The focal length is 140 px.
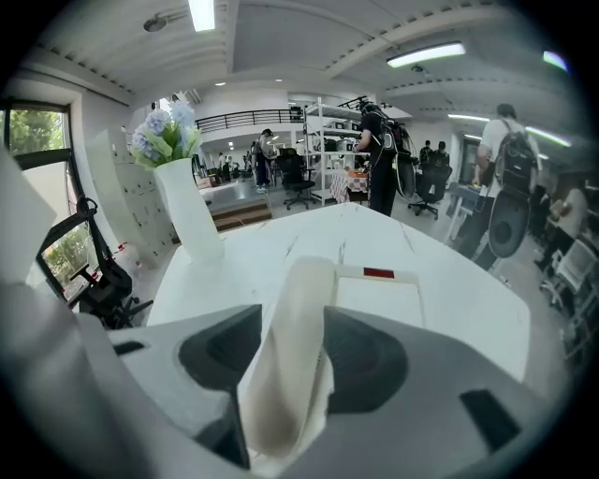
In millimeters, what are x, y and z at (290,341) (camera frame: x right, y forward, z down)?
(-2, 105, 87)

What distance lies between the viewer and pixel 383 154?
115.2 centimetres

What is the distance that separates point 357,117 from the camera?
7.462 ft

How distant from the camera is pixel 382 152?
1144 millimetres

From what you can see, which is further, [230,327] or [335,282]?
[335,282]

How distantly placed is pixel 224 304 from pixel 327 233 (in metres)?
0.301

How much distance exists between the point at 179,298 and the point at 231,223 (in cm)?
235.8

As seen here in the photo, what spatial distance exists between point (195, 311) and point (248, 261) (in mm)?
152

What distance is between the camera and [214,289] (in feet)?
0.816

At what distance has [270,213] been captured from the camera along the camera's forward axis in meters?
2.375

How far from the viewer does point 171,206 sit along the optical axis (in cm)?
24.2

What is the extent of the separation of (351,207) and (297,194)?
2461 mm

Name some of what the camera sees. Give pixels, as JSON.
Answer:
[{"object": "handset", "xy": [293, 374]}]

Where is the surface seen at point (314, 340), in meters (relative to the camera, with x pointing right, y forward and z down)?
(0.018, 0.108, 0.088)

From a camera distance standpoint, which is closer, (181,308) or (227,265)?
(181,308)

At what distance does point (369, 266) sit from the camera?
265 mm

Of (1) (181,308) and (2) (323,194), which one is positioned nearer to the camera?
(1) (181,308)

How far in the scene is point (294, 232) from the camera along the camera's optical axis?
16.13 inches
